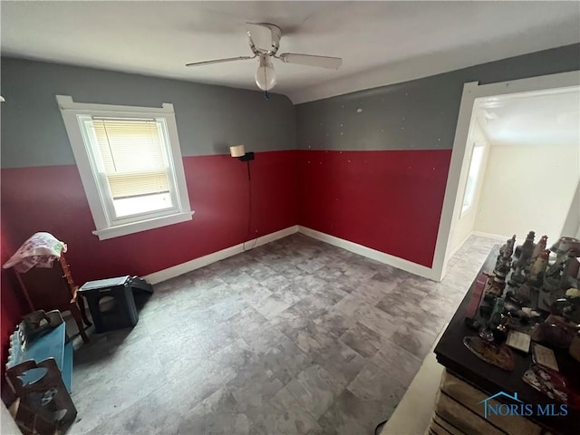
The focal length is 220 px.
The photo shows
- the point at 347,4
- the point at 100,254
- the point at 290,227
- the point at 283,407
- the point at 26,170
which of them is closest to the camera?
the point at 347,4

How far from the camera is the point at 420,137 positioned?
2404 mm

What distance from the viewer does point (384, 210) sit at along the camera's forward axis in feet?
9.59

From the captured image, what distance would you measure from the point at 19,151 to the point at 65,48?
3.04 feet

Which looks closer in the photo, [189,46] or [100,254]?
[189,46]

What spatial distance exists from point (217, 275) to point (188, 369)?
1260mm

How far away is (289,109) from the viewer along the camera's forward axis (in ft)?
11.7

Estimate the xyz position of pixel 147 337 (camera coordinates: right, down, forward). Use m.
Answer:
(-1.25, 1.05, 1.96)

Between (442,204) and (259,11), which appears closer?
(259,11)

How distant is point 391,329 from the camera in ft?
6.46

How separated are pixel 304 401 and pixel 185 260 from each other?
85.8 inches

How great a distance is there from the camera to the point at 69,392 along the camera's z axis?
1.49 meters

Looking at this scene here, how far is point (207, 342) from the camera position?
190 cm

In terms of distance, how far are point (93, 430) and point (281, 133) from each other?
3541 millimetres

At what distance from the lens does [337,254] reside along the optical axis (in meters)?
3.35

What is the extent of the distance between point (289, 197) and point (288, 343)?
2.49 m

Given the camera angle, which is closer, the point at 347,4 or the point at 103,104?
the point at 347,4

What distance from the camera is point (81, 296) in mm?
2070

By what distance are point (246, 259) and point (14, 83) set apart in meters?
2.70

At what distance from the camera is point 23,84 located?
1.77 meters

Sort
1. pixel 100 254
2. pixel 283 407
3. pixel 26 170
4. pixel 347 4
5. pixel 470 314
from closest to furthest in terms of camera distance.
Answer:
pixel 470 314 → pixel 347 4 → pixel 283 407 → pixel 26 170 → pixel 100 254

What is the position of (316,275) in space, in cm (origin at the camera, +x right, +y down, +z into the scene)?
(34, 73, 283)

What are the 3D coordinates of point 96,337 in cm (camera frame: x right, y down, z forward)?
(-170, 106, 198)
